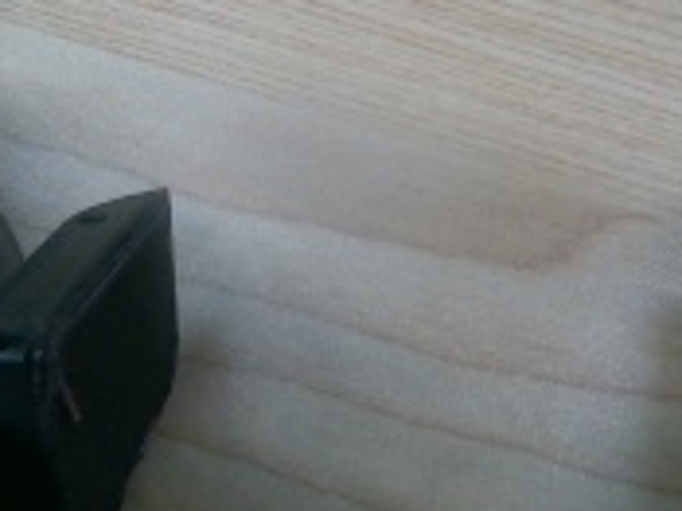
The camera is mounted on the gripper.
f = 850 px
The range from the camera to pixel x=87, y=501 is 7.3 cm.
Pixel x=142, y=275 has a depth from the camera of 8.6 cm.
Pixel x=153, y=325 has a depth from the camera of 8.8 cm.
